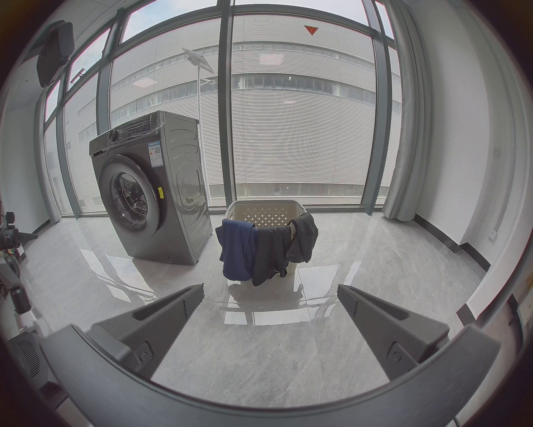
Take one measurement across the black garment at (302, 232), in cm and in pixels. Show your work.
Physical size ≈ 21.6 cm
Edges: (300, 262), (305, 212)
Size in the image = √((305 - 300)² + (262 - 212)²) = 50 px
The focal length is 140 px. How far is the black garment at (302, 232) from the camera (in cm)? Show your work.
Distance from the camera = focal length · physical size / size in the image = 140 · 21.6 / 50 = 60.5 cm
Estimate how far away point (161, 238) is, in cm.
69.0
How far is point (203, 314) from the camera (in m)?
0.541
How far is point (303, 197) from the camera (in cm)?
147.3
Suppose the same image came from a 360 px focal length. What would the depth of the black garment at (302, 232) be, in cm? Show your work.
Distance from the camera = focal length · physical size / size in the image = 360 · 21.6 / 50 = 155.5 cm
